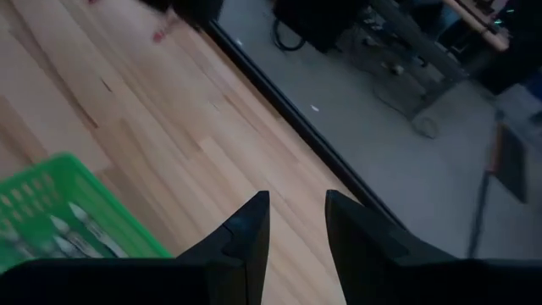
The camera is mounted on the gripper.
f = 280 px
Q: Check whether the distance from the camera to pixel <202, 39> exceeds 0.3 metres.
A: yes
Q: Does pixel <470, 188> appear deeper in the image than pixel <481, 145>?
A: no
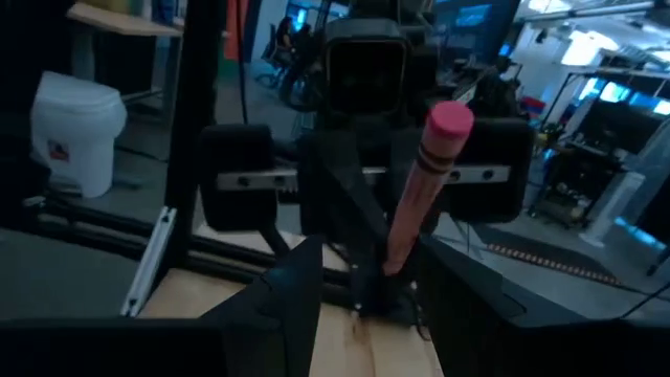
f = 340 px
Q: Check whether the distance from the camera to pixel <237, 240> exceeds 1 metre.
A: no
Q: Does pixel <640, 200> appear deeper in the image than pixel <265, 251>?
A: yes
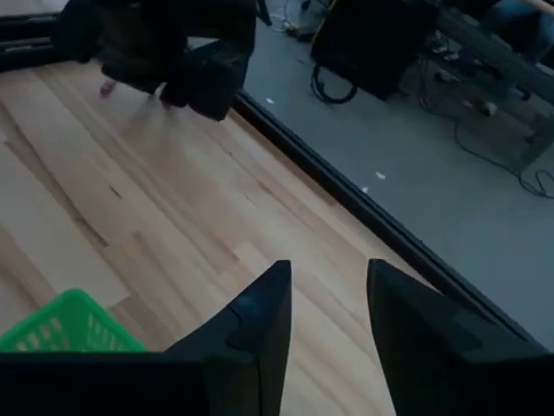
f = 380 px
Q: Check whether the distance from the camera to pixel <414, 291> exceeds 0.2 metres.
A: no
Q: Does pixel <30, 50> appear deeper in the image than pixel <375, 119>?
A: no
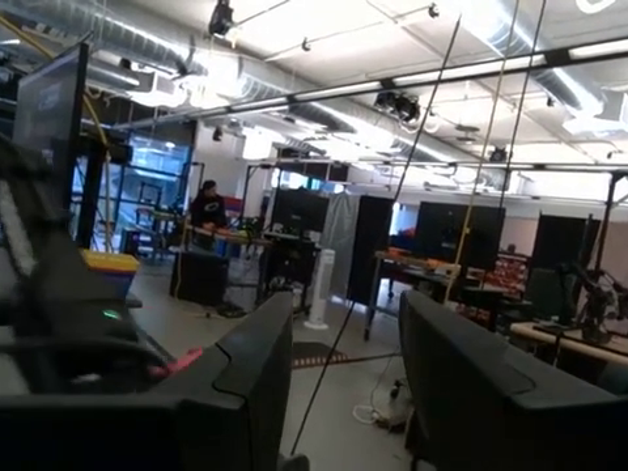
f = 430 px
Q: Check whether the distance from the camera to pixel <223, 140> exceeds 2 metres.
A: yes
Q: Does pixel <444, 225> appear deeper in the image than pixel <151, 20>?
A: no
